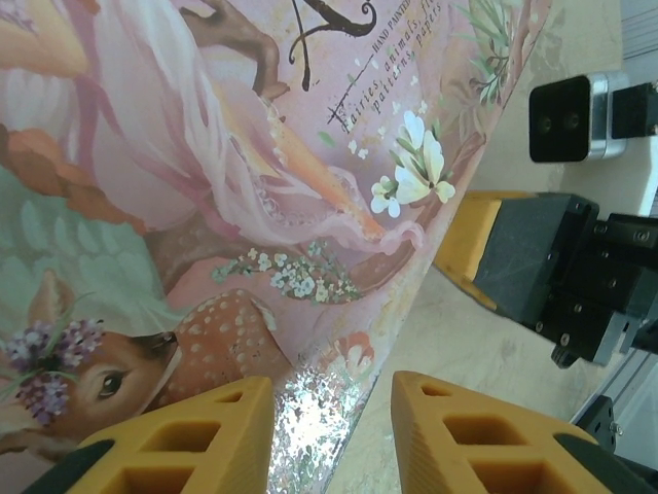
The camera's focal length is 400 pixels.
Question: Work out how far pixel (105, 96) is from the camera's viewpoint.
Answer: 71 millimetres.

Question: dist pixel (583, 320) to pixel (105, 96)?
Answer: 175 millimetres.

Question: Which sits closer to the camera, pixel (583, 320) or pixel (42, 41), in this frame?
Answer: Pixel (42, 41).

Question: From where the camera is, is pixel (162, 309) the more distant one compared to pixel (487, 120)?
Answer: No.

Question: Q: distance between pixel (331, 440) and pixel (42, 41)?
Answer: 103 millimetres.

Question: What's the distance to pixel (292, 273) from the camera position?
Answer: 96 millimetres.

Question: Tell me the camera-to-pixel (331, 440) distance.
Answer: 102 millimetres.

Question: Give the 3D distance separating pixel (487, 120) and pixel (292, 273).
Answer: 98 millimetres.

